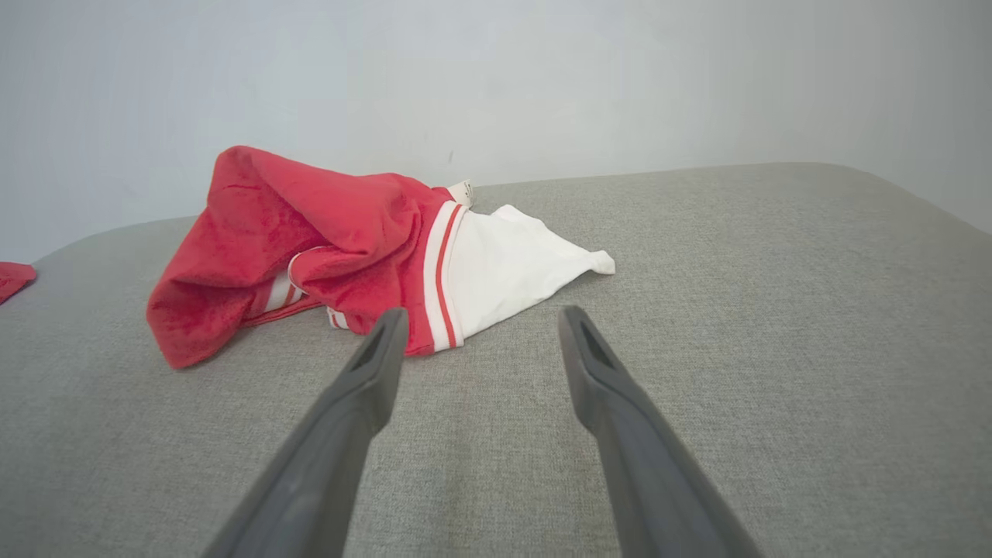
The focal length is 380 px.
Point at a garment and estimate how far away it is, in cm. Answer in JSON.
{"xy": [349, 249], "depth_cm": 20.7}
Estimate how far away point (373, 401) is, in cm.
8.5
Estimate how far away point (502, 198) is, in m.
0.398
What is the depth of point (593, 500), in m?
0.154
